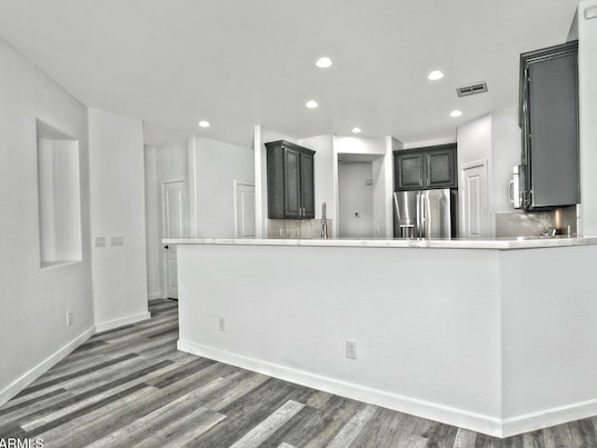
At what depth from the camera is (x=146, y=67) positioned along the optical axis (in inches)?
123

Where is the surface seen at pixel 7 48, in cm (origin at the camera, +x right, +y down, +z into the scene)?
(-212, -128, 275)

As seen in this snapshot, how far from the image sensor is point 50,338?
3.21 m

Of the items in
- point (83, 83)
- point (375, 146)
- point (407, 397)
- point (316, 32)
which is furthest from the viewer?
point (375, 146)

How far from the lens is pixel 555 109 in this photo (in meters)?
2.33

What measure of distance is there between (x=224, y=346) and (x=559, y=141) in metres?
2.99

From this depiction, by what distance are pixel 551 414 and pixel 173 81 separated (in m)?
3.83

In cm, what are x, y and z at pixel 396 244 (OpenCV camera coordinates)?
(57, 12, 203)

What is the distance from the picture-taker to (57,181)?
3.78 m

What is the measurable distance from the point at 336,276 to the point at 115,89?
2.87 metres

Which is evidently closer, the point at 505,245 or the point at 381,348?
the point at 505,245

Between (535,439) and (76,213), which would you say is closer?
(535,439)

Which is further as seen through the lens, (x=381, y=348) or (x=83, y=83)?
(x=83, y=83)

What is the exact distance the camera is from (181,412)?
228 centimetres

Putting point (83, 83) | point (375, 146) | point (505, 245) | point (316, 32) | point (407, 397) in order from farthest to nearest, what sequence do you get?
point (375, 146) > point (83, 83) > point (316, 32) > point (407, 397) > point (505, 245)

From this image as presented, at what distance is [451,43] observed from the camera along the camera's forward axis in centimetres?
272

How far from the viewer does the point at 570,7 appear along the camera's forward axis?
7.35 ft

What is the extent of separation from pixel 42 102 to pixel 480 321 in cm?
380

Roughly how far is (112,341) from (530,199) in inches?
159

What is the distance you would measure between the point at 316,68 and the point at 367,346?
92.0 inches

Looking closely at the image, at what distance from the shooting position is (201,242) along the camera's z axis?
10.4ft

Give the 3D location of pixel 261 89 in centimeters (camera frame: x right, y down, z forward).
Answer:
(-36, -134, 363)

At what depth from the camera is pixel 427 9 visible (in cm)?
231
